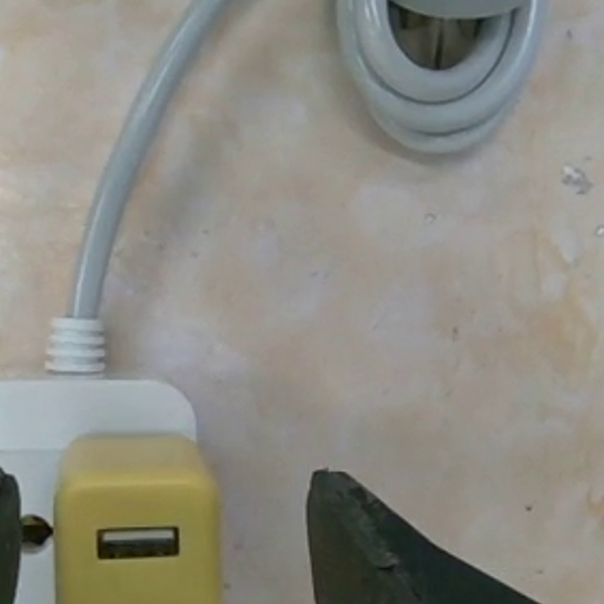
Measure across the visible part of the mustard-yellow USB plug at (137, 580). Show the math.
Actual size: about 2.5 cm
Endpoints: (56, 580), (220, 580)
Size in pixels = 220 - 56 = 164 px
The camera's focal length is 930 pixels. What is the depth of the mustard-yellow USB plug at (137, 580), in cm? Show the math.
Distance from the camera = focal length * actual size / size in pixels = 930 * 2.5 / 164 = 14.2 cm
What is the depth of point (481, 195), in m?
0.22
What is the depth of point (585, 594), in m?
0.23
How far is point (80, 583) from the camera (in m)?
0.14
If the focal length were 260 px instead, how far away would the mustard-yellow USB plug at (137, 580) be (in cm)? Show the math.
Distance from the camera = focal length * actual size / size in pixels = 260 * 2.5 / 164 = 4.0 cm
